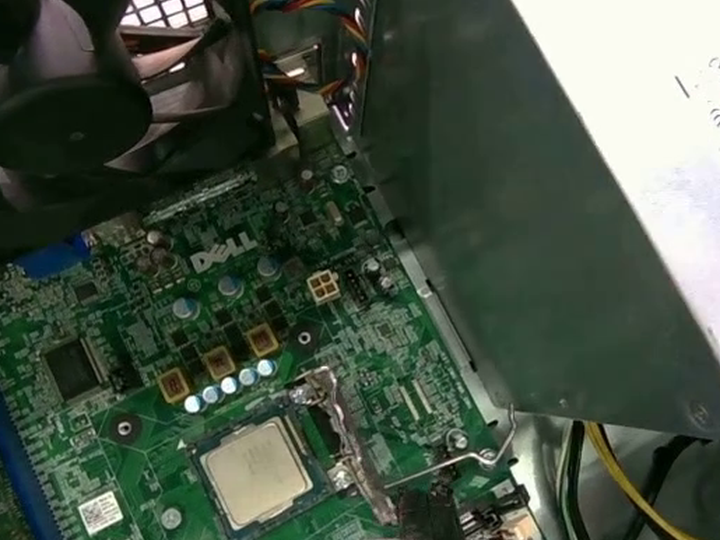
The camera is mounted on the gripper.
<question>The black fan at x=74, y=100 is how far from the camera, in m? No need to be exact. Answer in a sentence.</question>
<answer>Looking through the camera, the black fan at x=74, y=100 is about 0.12m away.</answer>
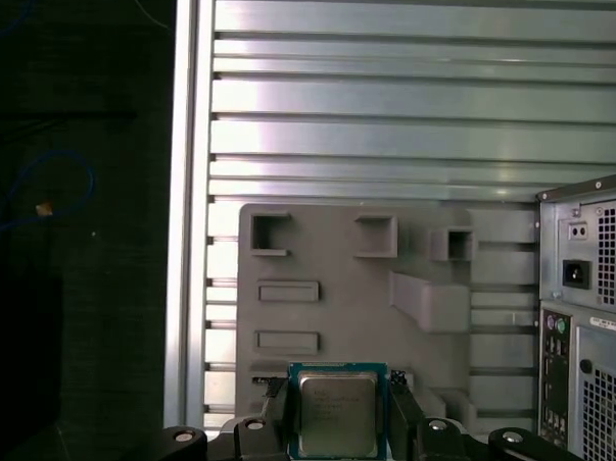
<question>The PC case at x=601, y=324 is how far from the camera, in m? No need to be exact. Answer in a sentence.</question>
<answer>Looking through the camera, the PC case at x=601, y=324 is about 0.29m away.</answer>
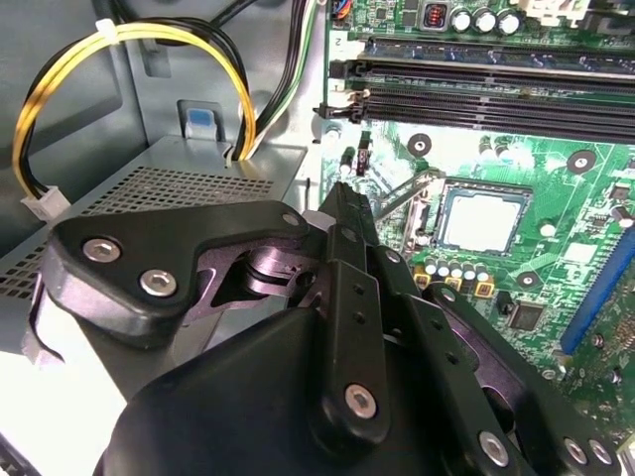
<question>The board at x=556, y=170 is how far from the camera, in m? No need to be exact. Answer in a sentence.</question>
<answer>Looking through the camera, the board at x=556, y=170 is about 0.19m away.</answer>
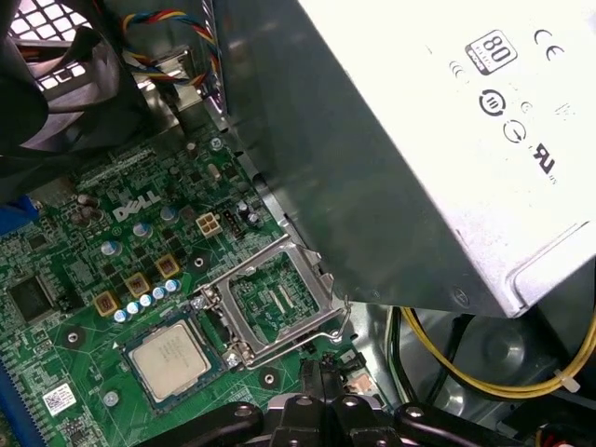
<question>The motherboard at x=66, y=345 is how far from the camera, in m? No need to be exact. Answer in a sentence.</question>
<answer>Looking through the camera, the motherboard at x=66, y=345 is about 0.19m away.</answer>
